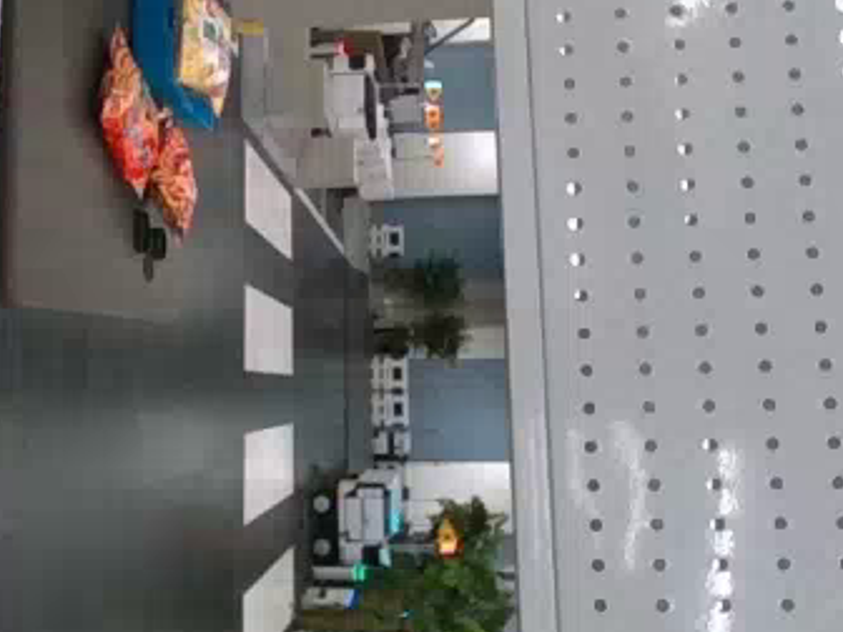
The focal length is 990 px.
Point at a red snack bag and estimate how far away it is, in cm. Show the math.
Pixel: (129, 114)
Opposite edges: (130, 48), (130, 184)
Span in pixels = 184 - 48 = 136 px
True span ≈ 20.8 cm
Distance from the camera = focal length * true span / span in pixels = 990 * 20.8 / 136 = 151.4 cm
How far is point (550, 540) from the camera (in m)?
0.40
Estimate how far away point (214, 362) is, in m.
5.36
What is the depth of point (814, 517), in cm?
39.3
